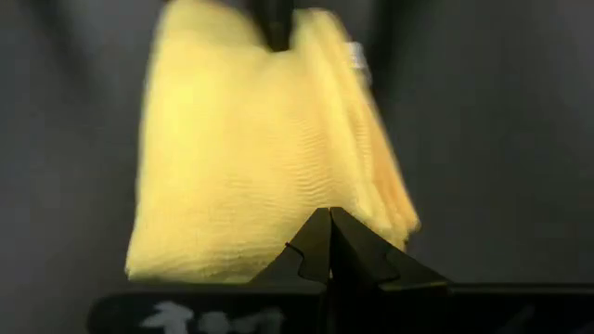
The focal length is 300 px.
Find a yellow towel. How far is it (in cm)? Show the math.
Position in the image: (264, 148)
Edge pixels: (141, 137), (394, 159)
Span in the image = √((394 − 141)² + (159 − 137)²) = 254 px
Actual span ≈ 10.9 cm
Distance from the camera = focal length × actual span ÷ span in the image = 300 × 10.9 ÷ 254 = 12.9 cm
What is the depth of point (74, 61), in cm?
18.6
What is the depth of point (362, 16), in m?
0.192
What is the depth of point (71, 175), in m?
0.138
